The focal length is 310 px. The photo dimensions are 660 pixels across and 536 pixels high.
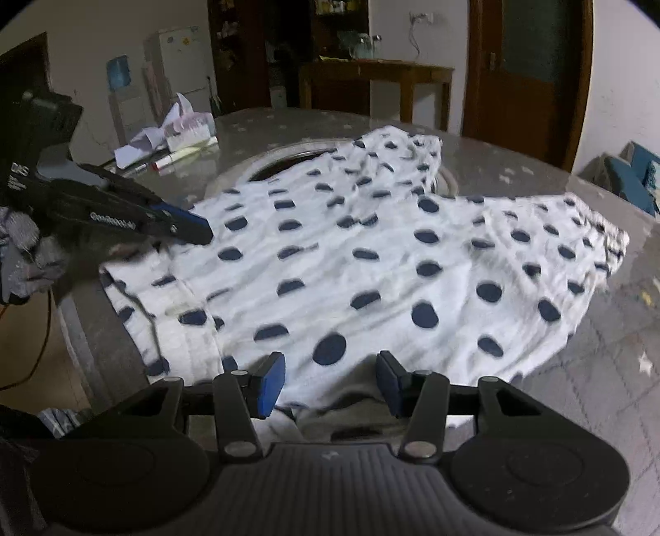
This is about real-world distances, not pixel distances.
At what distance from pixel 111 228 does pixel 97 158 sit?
3.64 m

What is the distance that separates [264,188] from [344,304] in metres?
0.22

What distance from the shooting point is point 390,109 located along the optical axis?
2.15m

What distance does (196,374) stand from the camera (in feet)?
0.52

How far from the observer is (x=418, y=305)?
0.620 feet

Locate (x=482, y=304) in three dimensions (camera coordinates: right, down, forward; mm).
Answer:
(106, 13, 193)

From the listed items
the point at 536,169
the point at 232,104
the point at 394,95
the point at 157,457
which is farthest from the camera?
the point at 232,104

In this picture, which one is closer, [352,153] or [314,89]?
[352,153]

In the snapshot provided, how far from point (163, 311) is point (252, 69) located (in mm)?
3771

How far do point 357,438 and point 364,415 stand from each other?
12 millimetres

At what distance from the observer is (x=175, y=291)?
20.4 cm

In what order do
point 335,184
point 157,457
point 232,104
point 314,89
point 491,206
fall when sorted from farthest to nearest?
point 232,104 → point 314,89 → point 335,184 → point 491,206 → point 157,457

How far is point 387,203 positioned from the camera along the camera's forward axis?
28.1cm

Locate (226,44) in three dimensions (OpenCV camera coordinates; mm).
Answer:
(-1272, -2949, 2701)

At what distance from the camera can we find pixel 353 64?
137.1 centimetres

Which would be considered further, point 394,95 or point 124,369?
point 394,95

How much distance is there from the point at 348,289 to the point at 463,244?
0.367ft

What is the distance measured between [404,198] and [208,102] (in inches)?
139.10

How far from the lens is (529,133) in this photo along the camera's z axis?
1.71 m

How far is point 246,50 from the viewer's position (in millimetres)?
2638

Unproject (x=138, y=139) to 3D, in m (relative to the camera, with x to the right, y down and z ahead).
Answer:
(-0.410, -0.312, 0.502)

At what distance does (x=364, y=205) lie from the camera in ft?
0.94

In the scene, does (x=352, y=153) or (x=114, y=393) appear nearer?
(x=114, y=393)
